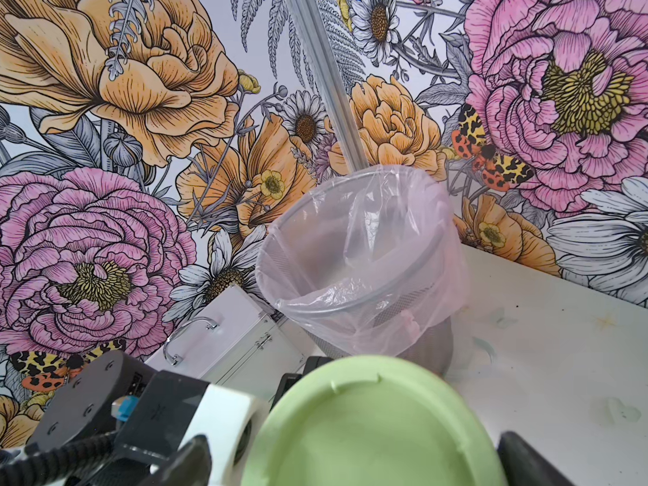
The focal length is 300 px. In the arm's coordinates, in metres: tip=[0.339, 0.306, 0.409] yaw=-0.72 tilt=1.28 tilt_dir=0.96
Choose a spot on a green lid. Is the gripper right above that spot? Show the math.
Green lid: pixel (374, 450)
Spot straight below the gripper: (361, 452)
Error right in the picture ≈ 0.004 m
Error up in the picture ≈ 0.001 m
Picture right, in the arm's axes = (cos(yaw), sin(yaw)) = (cos(-0.72), sin(-0.72)) = (0.752, -0.659)
Picture up, in the arm's axes = (-sin(yaw), cos(yaw)) = (0.659, 0.752)
Move = error right · picture right + error up · picture up = 0.004 · (0.752, -0.659) + 0.001 · (0.659, 0.752) = (0.004, -0.002) m
New position = tip + move = (0.339, 0.306) + (0.004, -0.002) = (0.343, 0.304) m
Length of the move = √(0.004² + (-0.002)²) = 0.004 m
Lined up (within 0.02 m)? 0.004 < 0.02, so yes
